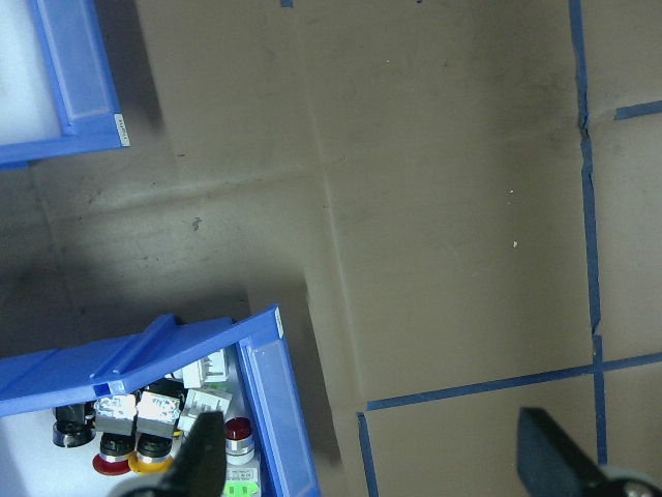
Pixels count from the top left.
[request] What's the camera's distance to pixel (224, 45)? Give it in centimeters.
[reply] about 40.4 cm
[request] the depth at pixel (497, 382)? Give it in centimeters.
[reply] about 47.2 cm
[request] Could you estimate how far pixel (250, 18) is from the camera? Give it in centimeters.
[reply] about 40.0 cm
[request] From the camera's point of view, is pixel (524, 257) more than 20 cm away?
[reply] yes
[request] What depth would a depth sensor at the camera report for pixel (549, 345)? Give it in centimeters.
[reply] about 46.4 cm
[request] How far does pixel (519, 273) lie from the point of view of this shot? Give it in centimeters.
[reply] about 44.9 cm
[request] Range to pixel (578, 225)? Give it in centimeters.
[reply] about 44.0 cm
